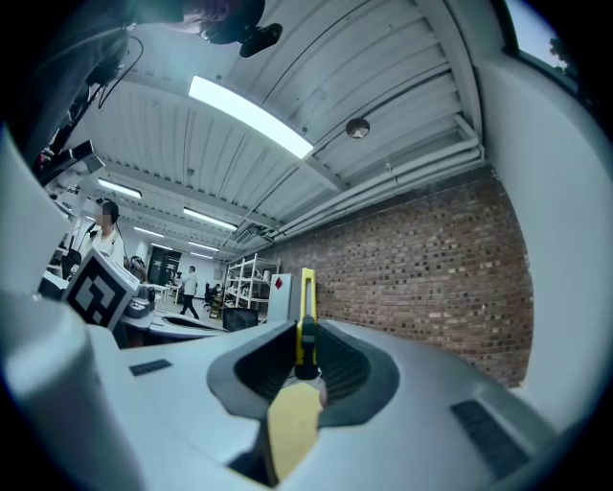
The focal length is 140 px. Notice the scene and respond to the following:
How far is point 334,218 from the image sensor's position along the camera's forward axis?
2322 millimetres

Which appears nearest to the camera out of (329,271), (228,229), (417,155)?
(417,155)

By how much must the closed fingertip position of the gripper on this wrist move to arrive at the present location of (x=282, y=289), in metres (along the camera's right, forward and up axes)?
(-0.358, 1.810, -0.521)

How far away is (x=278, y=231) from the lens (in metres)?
2.87

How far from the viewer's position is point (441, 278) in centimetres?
106.7

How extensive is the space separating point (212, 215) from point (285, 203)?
1.93 meters

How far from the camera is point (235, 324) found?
1.50 m

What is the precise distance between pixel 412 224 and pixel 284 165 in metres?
1.73

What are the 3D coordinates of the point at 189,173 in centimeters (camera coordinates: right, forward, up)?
(-190.3, 176.0, 118.1)

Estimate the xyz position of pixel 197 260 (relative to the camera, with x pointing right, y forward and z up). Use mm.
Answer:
(-3987, 4438, -471)

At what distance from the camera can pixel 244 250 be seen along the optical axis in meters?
4.58

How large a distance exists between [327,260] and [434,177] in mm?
1788

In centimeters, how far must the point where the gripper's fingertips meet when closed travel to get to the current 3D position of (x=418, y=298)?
159.8

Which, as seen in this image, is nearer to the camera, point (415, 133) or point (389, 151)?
point (415, 133)

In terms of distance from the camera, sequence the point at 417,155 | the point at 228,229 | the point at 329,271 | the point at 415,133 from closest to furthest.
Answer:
the point at 415,133, the point at 417,155, the point at 329,271, the point at 228,229

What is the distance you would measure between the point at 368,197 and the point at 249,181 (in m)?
1.76

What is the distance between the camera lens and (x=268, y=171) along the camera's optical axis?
1851 millimetres

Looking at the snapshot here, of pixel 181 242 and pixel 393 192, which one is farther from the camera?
pixel 181 242

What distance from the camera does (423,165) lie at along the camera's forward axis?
1.10 m

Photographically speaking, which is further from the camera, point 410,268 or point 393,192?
point 393,192

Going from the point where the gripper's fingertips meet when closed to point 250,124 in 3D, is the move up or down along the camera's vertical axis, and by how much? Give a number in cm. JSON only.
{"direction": "up", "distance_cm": 105.6}

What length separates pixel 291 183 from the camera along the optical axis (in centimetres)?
209.4

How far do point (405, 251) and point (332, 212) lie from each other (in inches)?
44.04

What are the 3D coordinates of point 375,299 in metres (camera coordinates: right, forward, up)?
(0.770, 1.514, -0.601)

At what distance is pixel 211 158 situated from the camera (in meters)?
1.58

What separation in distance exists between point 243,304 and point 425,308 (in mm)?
3760

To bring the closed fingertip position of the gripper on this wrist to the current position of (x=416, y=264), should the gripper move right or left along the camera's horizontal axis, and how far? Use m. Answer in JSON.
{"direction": "right", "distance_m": 1.119}
